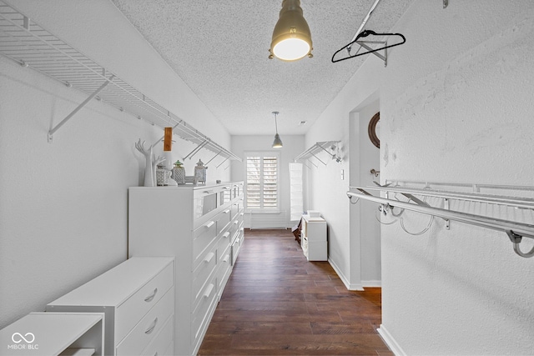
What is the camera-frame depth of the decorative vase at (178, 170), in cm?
235.0
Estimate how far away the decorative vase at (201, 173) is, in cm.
270.9
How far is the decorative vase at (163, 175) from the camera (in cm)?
208.0
